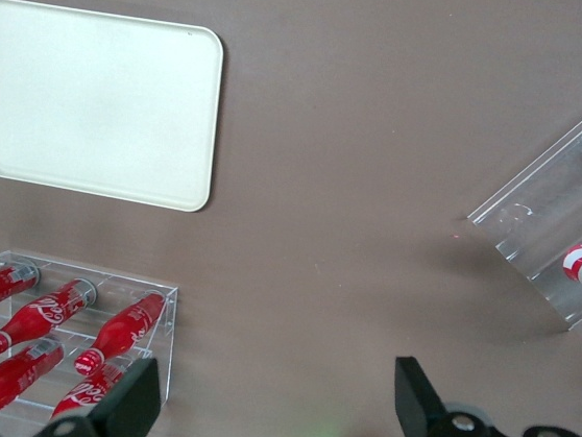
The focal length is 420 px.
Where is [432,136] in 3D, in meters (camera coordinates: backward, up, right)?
(-0.564, 0.114, 0.195)

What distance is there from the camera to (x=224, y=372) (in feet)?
2.258

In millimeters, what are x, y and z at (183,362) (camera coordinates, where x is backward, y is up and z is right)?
(-697, -240, -179)

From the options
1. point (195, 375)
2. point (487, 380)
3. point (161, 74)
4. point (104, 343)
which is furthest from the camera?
point (195, 375)

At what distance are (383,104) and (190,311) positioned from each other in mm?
434

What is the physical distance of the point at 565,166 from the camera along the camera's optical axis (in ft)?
1.781

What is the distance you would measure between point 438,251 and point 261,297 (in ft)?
0.914

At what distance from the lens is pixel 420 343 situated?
0.636 metres

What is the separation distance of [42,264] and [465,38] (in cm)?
71.3

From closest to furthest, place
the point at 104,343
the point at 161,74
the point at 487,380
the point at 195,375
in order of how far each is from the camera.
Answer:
the point at 104,343
the point at 161,74
the point at 487,380
the point at 195,375

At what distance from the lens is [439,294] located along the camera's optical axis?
616mm

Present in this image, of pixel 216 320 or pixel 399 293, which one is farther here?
pixel 216 320

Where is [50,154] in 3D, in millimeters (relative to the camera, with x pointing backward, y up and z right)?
(-635, 95, -358)

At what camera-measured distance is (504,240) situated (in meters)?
0.582

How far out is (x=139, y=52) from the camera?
58.6 cm

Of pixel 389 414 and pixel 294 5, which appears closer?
pixel 294 5

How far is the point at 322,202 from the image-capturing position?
0.604 metres

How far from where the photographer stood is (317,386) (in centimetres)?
67.2

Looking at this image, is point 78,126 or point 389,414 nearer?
point 78,126

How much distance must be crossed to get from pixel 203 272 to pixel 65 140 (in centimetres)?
28.2

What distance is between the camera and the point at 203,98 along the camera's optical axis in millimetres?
586

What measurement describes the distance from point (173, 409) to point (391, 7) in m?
0.710

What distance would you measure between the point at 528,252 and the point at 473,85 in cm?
24.8
